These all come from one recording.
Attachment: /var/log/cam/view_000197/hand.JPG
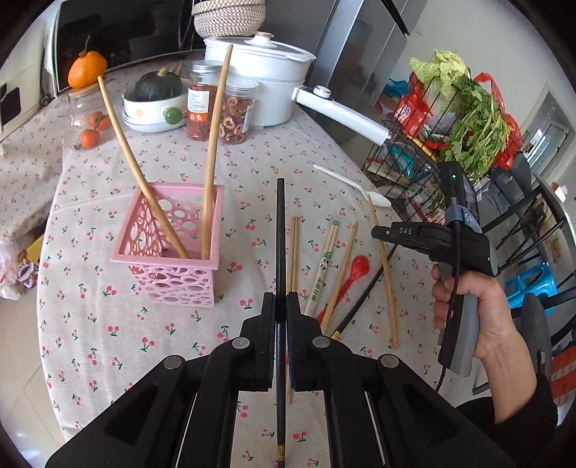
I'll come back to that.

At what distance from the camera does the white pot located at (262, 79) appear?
About 31.8 centimeters
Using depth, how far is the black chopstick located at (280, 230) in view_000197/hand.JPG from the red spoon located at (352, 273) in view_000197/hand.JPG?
About 16.9 centimeters
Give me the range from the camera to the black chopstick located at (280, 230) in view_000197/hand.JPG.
About 15.1 centimeters
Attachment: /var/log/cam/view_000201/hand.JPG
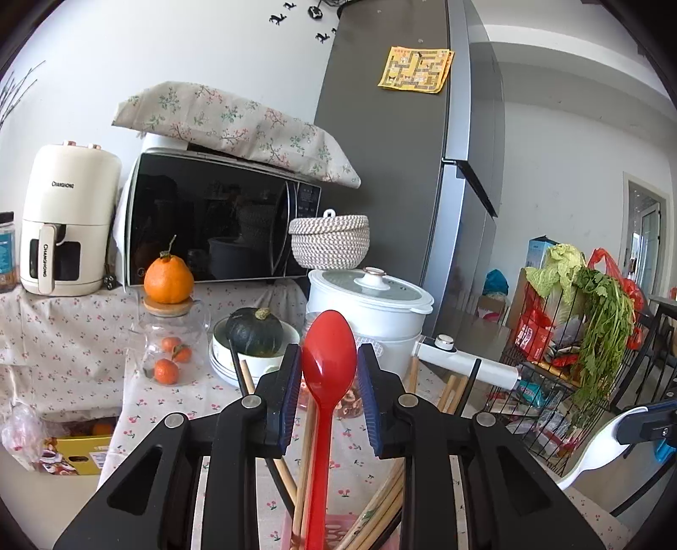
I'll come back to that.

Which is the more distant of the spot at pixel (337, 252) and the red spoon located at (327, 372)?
The spot at pixel (337, 252)
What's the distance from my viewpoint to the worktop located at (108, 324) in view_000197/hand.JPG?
About 16.8 centimeters
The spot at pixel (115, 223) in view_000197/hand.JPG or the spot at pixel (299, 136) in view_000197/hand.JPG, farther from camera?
The spot at pixel (299, 136) in view_000197/hand.JPG
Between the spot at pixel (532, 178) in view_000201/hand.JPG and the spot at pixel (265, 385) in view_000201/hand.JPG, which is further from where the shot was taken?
The spot at pixel (532, 178) in view_000201/hand.JPG
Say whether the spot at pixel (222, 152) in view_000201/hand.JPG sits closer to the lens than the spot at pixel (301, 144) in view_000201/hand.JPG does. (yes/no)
Yes
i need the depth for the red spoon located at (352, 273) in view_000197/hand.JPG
About 28.2 centimeters
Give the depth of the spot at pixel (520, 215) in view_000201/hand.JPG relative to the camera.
About 235.0 centimeters
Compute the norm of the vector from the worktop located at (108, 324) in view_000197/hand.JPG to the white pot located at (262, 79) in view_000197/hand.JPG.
About 43.6 centimeters
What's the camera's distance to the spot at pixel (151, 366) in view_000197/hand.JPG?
About 16.2 centimeters
